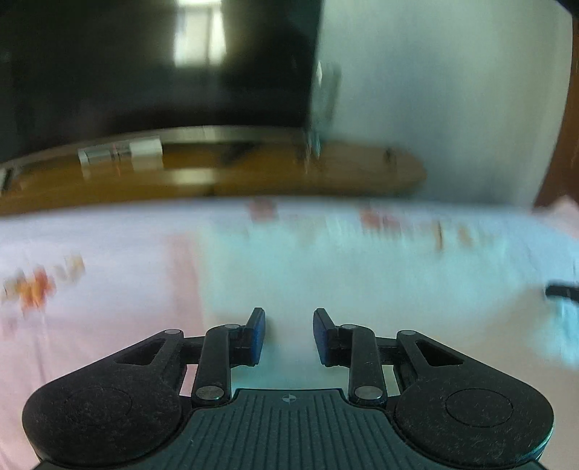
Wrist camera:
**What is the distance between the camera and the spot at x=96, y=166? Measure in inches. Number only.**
22.5

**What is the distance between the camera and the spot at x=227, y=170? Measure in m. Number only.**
0.570

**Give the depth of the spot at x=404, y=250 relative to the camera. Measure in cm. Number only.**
24.6

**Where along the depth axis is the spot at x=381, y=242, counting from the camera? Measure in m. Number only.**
0.253

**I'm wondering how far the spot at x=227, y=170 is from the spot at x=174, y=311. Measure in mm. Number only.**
455

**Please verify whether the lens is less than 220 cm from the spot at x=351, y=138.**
yep

